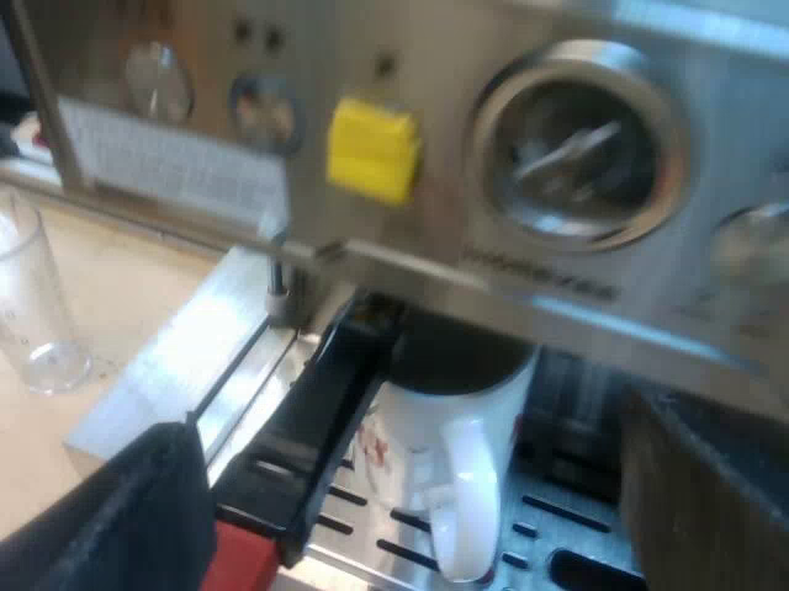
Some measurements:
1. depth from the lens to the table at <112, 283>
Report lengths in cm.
The camera is 51.9 cm from the table at <112, 283>.
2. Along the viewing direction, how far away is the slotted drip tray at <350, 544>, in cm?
Its depth is about 33.9 cm.
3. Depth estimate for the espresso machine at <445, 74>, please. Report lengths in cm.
Around 15.0 cm.
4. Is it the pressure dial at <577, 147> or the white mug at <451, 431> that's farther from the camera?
The farther one is the white mug.
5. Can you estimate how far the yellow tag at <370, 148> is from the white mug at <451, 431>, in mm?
I get 141 mm.
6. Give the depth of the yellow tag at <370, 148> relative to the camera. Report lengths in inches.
It's 6.5 in away.
